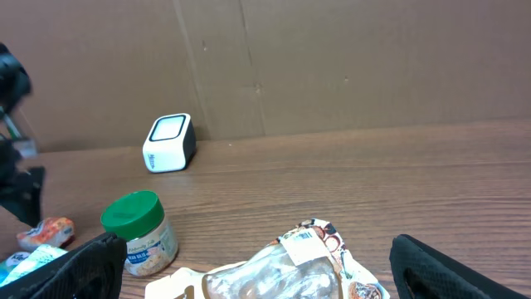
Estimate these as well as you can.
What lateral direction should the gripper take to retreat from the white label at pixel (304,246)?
left
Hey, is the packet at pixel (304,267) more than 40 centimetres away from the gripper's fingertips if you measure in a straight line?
no
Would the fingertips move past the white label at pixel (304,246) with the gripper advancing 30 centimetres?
yes
